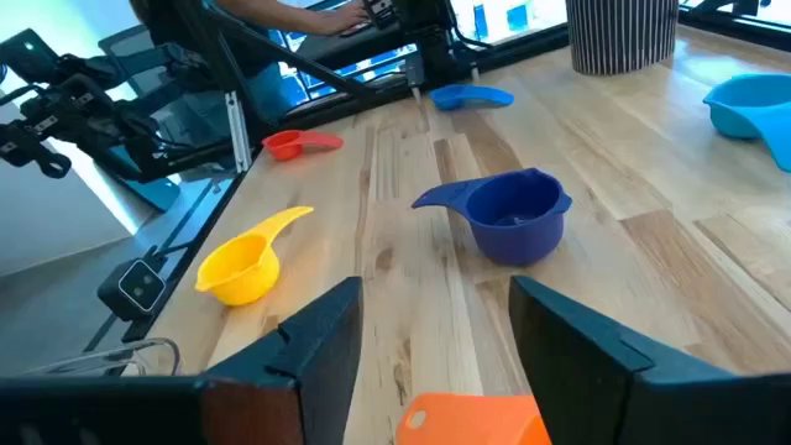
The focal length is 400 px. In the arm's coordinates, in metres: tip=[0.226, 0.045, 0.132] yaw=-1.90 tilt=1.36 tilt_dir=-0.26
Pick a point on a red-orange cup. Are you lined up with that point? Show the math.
Red-orange cup: pixel (476, 418)
Spot straight below the gripper: below the image
Gap right in the image ≈ -0.009 m
Gap up in the image ≈ 0.019 m
Image right, in the arm's axes = (cos(yaw), sin(yaw)) = (cos(-1.90), sin(-1.90)) = (-0.323, -0.946)
Image up, in the arm's axes = (-sin(yaw), cos(yaw)) = (0.946, -0.323)
Move = gap right × image right + gap up × image up = -0.009 × (-0.323, -0.946) + 0.019 × (0.946, -0.323) = (0.021, 0.002) m
New position = tip + move = (0.226, 0.045) + (0.021, 0.002) = (0.247, 0.047) m
Distance to move = √(0.021² + 0.002²) = 0.021 m
Lined up (within 0.02 m)? 0.021 ≥ 0.02, so no
